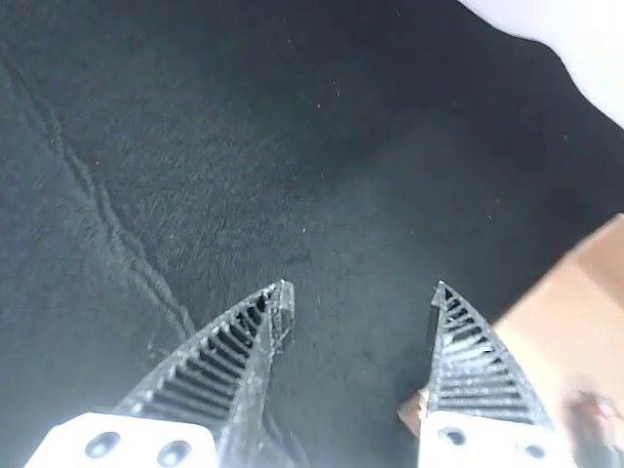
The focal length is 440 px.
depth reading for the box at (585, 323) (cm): 24.1
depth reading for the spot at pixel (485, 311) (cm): 23.8
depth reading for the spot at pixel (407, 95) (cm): 29.7
